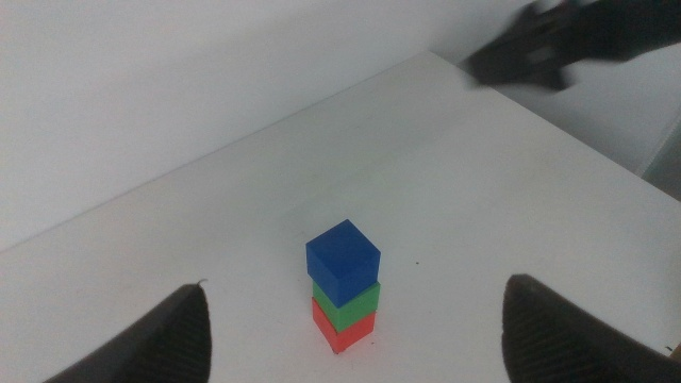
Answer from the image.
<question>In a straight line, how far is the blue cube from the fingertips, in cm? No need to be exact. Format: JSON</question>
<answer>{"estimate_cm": 32}</answer>
